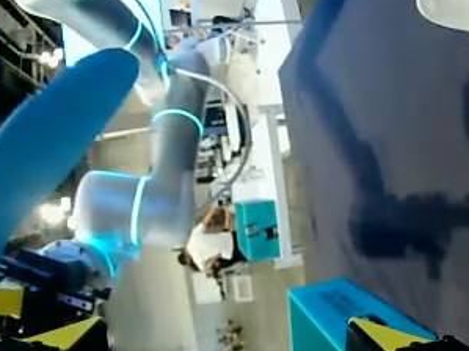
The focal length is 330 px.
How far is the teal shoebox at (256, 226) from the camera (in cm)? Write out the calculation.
True size ≈ 29.3 cm
Endpoints: (254, 200), (260, 260)
Apparent size = √((260 - 254)² + (260 - 200)²) = 60 px
Distance from the camera = focal length · true size / apparent size = 330 · 29.3 / 60 = 161.2 cm
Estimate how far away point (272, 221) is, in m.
1.607
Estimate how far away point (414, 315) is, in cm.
43.9
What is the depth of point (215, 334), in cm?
757.8
